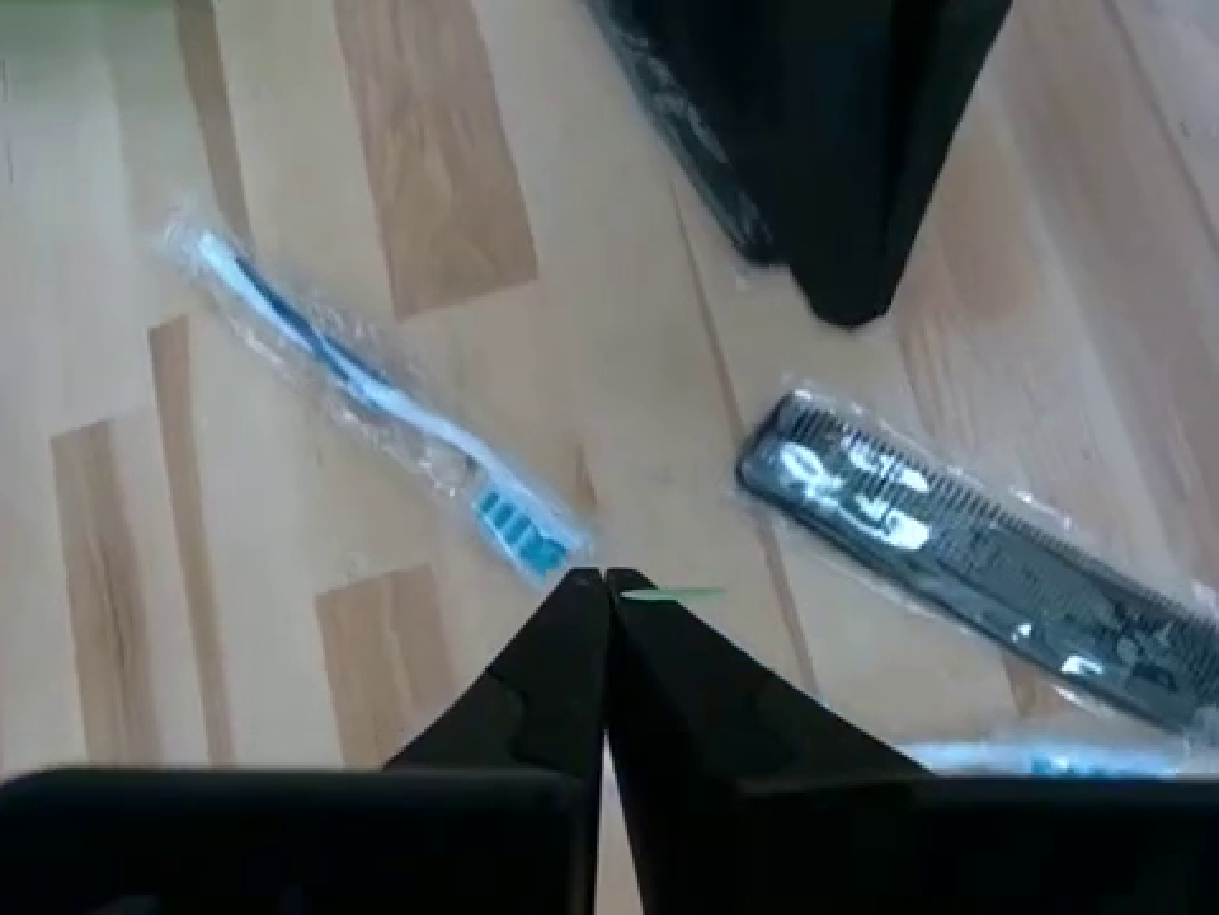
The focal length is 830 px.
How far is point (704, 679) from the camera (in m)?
0.074
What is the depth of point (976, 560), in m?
0.204
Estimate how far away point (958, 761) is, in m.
0.198
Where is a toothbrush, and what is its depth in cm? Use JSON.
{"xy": [529, 532], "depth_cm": 23.1}
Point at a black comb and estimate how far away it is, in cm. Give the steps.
Pixel: (1080, 621)
Edges: (973, 628), (1032, 525)
Span in the image = sqrt((1032 - 973)^2 + (628 - 525)^2) = 119 px
True span ≈ 3.0 cm
Distance = focal length * true span / span in the image = 830 * 3.0 / 119 = 20.9 cm
